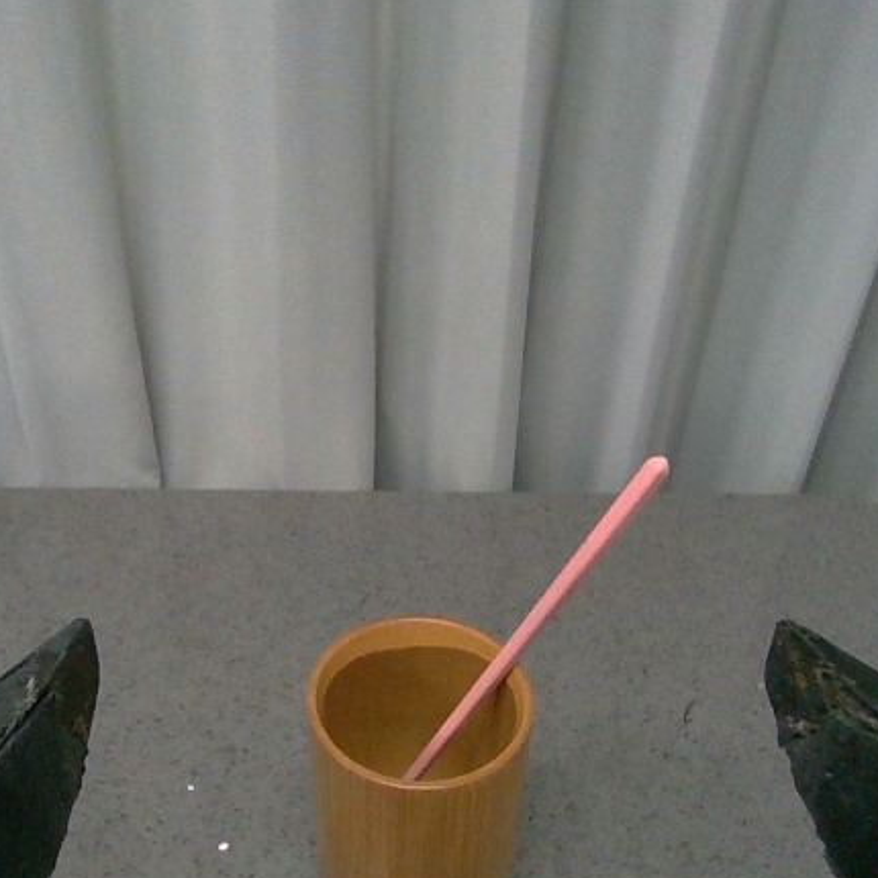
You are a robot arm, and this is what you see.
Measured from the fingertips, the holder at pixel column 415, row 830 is 206 mm away.
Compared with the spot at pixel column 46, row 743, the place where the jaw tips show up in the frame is higher.
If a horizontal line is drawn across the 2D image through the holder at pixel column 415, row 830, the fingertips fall above it.
